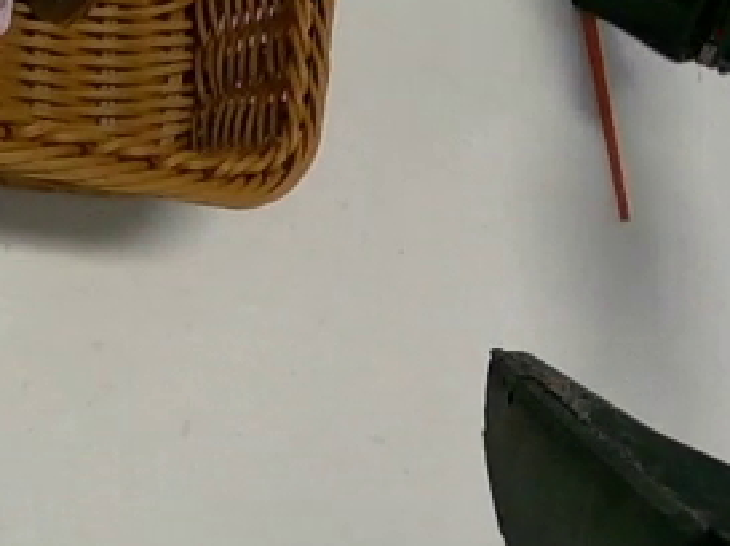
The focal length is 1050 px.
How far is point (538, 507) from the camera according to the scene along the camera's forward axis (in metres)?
0.125

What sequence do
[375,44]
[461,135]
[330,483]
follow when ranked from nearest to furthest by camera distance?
[330,483] < [375,44] < [461,135]

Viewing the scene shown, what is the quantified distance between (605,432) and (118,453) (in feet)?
0.914

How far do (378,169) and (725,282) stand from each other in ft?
1.066

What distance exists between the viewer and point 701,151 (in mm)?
688

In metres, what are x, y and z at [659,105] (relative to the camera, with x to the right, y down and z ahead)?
(0.173, -0.100, 0.650)

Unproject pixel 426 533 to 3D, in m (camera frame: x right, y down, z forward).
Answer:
(0.026, 0.116, 0.479)

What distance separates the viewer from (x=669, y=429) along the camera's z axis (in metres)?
0.641

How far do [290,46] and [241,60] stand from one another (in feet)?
0.070

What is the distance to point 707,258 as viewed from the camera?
2.242ft

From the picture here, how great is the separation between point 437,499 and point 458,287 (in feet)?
0.321

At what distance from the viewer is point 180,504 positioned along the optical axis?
15.00 inches

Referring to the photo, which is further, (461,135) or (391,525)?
(461,135)

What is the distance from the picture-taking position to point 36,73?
33.5cm

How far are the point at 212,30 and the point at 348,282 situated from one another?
12.8cm

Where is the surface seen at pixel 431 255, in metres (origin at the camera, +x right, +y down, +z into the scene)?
(0.029, -0.008, 0.492)

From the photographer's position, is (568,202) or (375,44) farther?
(568,202)

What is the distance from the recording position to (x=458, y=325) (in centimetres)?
50.3

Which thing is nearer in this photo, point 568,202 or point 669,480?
point 669,480

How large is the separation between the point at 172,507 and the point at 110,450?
0.035m

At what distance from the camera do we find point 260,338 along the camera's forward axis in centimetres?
41.2

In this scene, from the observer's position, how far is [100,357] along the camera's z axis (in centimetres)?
35.9

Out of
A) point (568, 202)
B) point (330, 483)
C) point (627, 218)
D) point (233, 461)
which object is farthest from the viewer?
point (627, 218)
